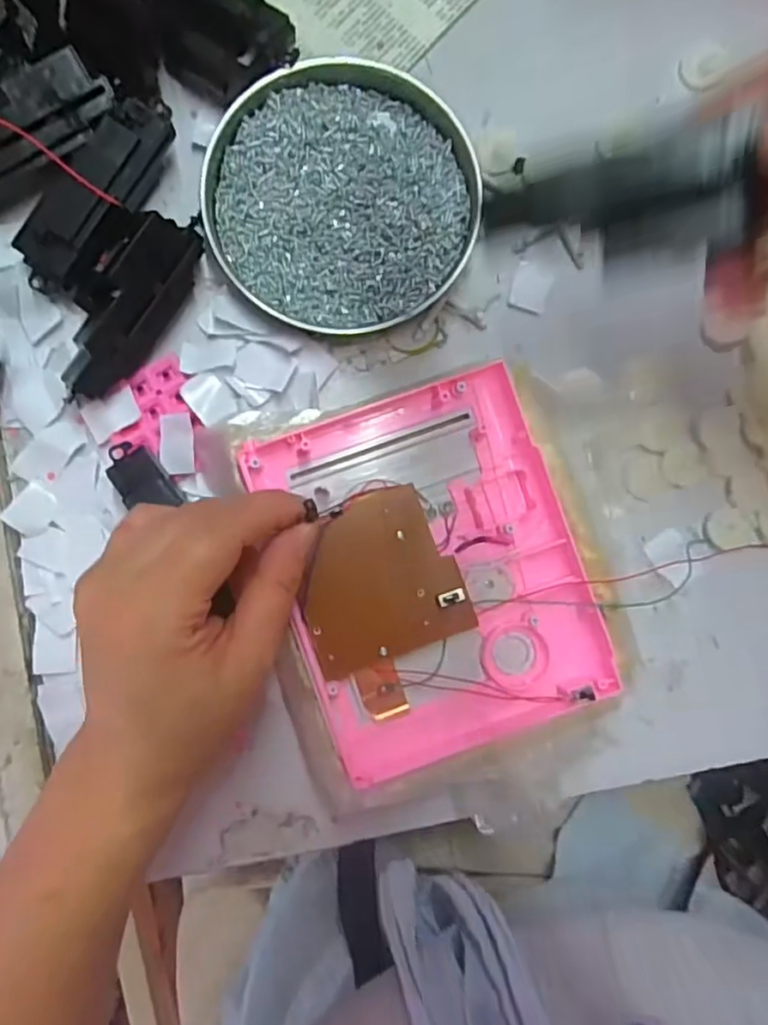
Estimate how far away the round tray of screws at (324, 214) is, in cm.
31.9
